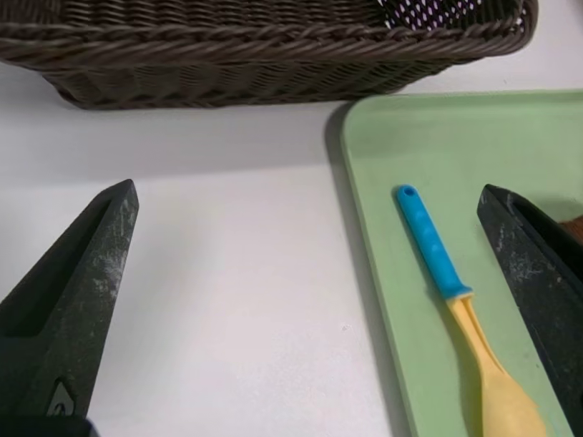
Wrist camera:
The Euclidean distance from the surface at (481,375) to the rice paddle at (456,308) measures 3.8 cm.
The rice paddle at (456,308) is more remote from the camera than the dark brown basket at (214,43) by 7.5 cm.
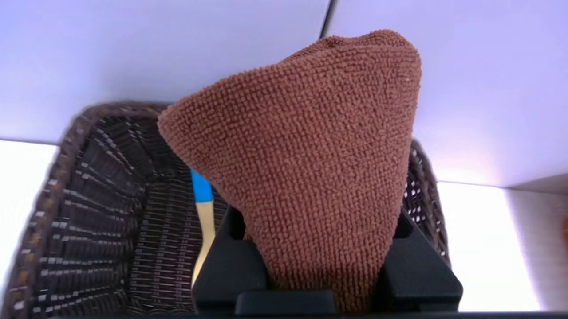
The Euclidean distance from the surface at (76,68) to the rolled brown towel at (310,155) measures 23.9 cm.
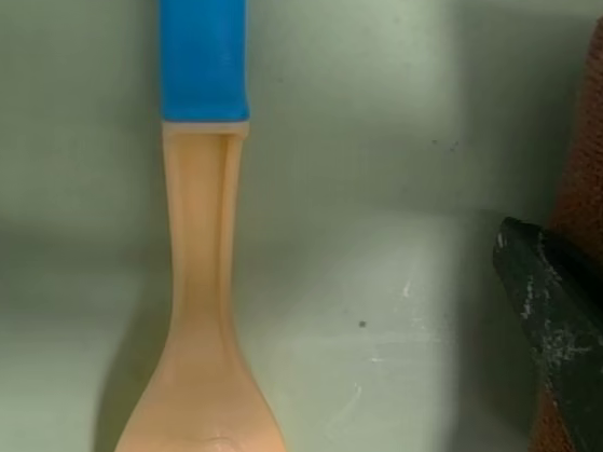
The Euclidean distance from the surface at (224,204) to the blue-handled spoon at (200,383) measures 3.7 cm.
